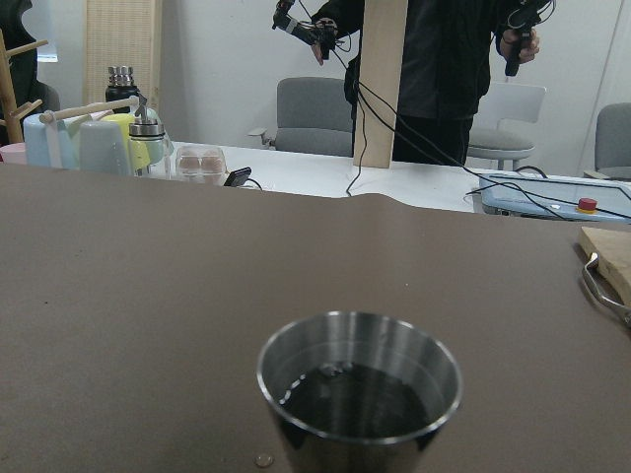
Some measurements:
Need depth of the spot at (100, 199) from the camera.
approximately 0.552 meters

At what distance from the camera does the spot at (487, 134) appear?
approximately 1.845 meters

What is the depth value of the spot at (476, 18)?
approximately 1.293 meters

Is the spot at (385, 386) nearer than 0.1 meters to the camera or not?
nope

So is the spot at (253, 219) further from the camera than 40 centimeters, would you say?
yep

